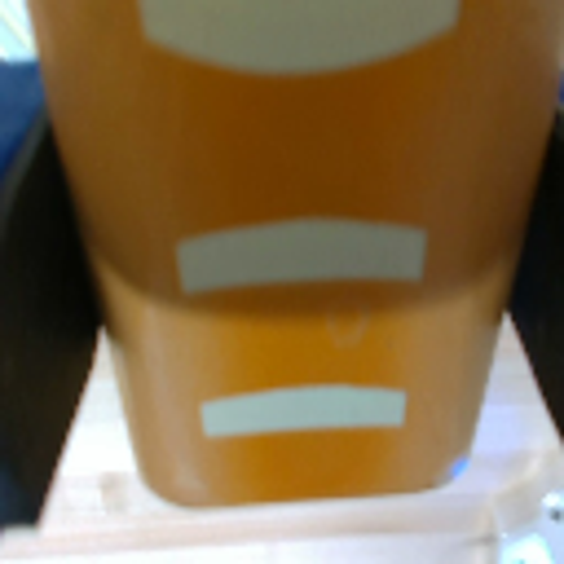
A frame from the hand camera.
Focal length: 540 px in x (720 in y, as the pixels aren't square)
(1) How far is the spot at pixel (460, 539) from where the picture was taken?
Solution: ~45.1 centimetres
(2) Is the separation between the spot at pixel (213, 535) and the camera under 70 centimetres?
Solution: yes
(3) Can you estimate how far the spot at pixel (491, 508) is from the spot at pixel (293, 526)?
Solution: ~15.8 centimetres
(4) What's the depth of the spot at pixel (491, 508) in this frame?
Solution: ~43.6 centimetres
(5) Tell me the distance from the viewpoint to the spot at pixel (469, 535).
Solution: ~45.0 centimetres
